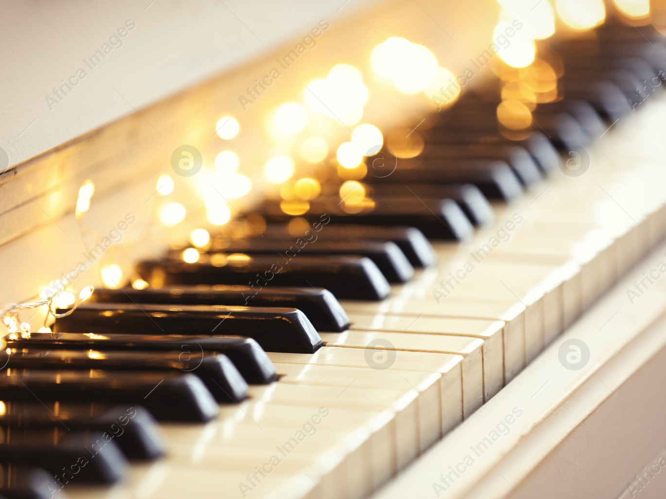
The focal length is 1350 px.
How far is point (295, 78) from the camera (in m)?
0.517
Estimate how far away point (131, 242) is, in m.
0.426
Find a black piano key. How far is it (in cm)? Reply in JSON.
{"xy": [85, 388], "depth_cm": 32.8}
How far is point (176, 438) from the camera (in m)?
0.315
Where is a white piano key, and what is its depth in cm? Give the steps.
Position in the image: (397, 365)
Edges: (268, 354), (460, 388)
Size in the image = sqrt((460 - 268)**2 + (388 - 354)**2) = 195 px
Real size ~ 5.1 cm
Distance from the camera = focal length * real size / size in the image = 1350 * 5.1 / 195 = 35.3 cm
